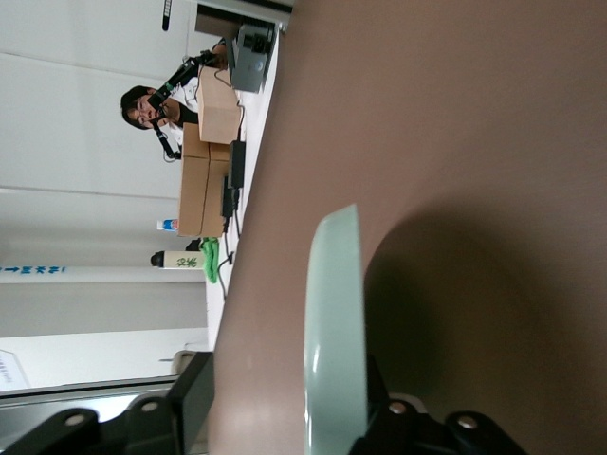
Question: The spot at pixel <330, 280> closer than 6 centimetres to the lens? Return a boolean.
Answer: False

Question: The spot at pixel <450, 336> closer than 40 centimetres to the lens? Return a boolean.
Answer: True

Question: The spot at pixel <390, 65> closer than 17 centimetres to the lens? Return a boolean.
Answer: False

